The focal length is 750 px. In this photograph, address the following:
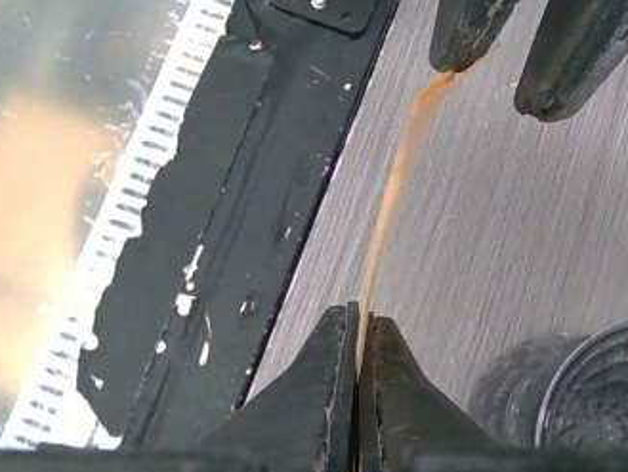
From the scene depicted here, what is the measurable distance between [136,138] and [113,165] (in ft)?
0.075

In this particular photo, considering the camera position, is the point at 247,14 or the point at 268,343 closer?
the point at 268,343

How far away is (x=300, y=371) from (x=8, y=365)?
1.359 ft

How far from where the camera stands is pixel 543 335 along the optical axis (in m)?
0.463

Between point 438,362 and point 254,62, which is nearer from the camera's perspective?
point 438,362

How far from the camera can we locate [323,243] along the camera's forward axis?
1.578 ft

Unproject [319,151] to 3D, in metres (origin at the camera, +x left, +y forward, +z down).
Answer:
(-0.005, 0.491, -0.055)

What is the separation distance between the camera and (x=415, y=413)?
3.59 inches

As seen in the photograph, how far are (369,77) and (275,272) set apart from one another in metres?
0.146

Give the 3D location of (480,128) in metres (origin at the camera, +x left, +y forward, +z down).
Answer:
(-0.111, 0.490, -0.071)

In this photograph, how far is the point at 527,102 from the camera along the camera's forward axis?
0.127 m

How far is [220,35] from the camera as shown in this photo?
50.8 centimetres

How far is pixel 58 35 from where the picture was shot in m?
0.513

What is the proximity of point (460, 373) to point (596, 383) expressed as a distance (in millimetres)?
139

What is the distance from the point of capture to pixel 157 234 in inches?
19.08

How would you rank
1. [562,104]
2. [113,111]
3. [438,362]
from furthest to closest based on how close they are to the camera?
[113,111], [438,362], [562,104]

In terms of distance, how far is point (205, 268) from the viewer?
0.480m

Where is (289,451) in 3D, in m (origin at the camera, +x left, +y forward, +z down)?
(0.003, 0.080, 0.023)

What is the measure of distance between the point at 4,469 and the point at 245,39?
0.492m

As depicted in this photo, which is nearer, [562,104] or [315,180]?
[562,104]

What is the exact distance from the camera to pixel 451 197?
1.584 feet

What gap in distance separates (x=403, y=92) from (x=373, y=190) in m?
0.070

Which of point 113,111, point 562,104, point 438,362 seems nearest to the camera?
point 562,104
